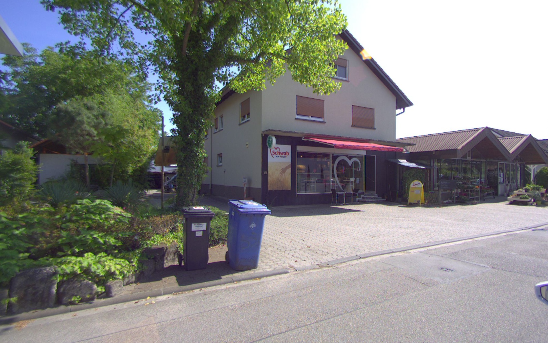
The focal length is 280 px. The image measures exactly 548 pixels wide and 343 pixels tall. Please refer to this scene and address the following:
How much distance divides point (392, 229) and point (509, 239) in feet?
9.22

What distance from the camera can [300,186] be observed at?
57.5 feet

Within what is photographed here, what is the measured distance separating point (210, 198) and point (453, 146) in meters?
14.9

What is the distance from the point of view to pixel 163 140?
8274 millimetres

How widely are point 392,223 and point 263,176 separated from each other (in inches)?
259

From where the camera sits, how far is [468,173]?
20.2m

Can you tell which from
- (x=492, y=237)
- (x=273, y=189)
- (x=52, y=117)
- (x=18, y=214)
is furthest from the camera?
(x=52, y=117)

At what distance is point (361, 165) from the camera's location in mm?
17375

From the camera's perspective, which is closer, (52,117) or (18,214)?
(18,214)

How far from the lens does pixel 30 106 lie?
70.9ft

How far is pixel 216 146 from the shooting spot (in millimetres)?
20624

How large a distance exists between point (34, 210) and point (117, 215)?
3.83 ft

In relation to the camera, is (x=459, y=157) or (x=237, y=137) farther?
(x=459, y=157)

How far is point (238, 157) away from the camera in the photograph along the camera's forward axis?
1667 cm

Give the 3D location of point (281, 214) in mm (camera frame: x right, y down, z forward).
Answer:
(216, 1566, 11135)

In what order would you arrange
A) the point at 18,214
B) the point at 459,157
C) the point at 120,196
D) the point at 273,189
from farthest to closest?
the point at 459,157
the point at 273,189
the point at 120,196
the point at 18,214

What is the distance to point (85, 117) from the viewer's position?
15.7 metres

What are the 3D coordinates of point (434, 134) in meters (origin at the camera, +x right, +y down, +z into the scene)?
(11.58, -2.74, 20.53)

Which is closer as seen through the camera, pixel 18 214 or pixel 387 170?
pixel 18 214

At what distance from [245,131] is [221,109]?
4.82 meters

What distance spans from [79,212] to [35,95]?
26.5 m

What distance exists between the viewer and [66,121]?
15.8 meters

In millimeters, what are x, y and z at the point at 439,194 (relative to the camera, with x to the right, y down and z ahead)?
(10795, 1310, 18530)
